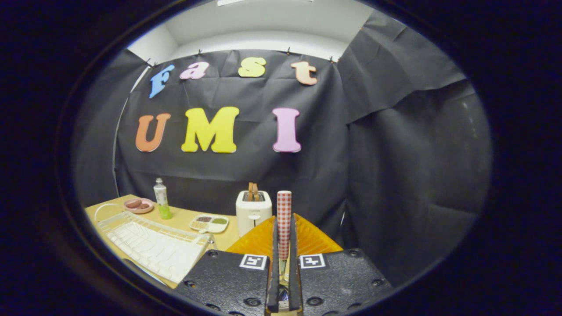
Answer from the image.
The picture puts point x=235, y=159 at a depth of 29.9 in.
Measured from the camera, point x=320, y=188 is 32.6 in away.
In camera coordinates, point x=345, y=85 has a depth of 32.3 in.
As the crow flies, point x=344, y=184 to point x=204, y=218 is 32.3 in.
